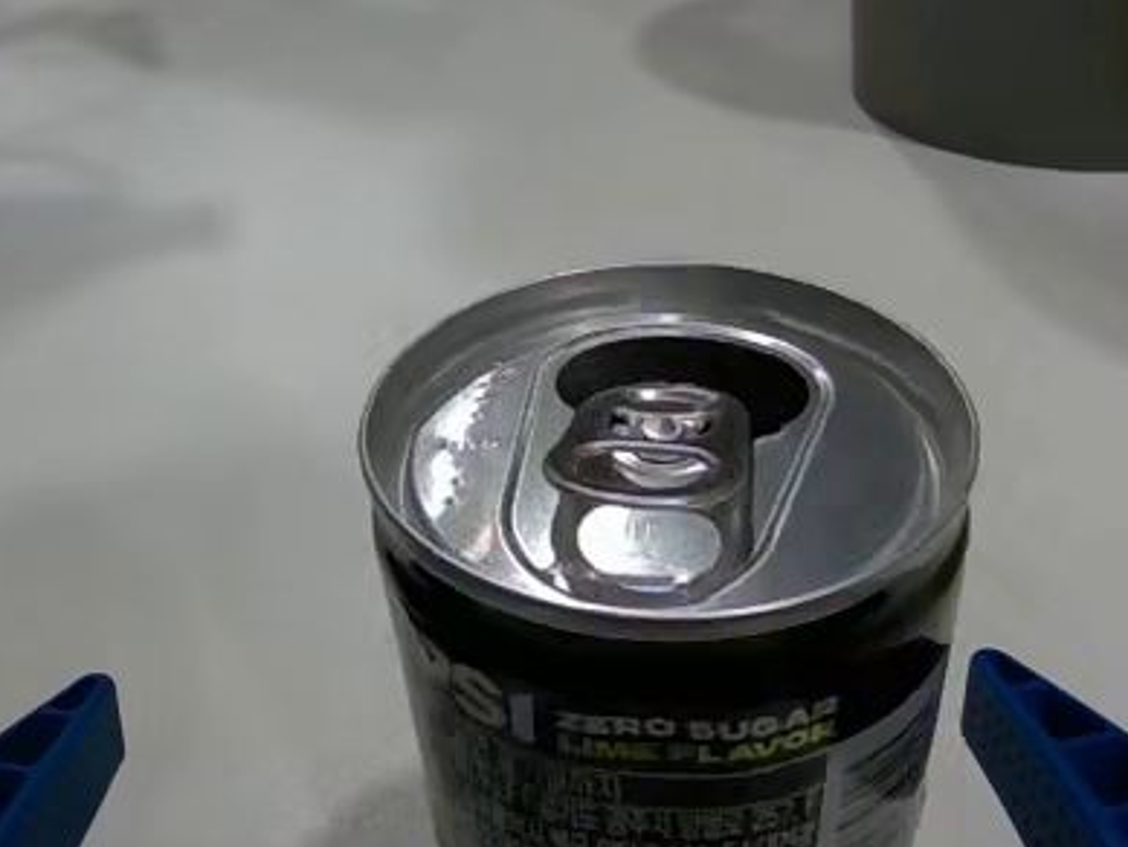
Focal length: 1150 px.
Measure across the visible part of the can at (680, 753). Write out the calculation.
Physical span: about 4.4 cm
Opposite edges: (430, 797), (938, 708)
Span in the image = sqrt((938 - 430)^2 + (797 - 708)^2) = 516 px
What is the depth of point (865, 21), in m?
0.418
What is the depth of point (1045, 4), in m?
0.355
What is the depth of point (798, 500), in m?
0.087
